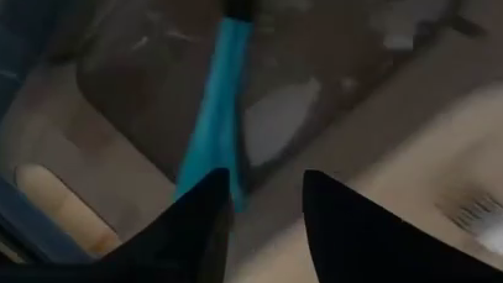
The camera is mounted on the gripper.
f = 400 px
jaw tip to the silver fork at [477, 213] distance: 14 centimetres
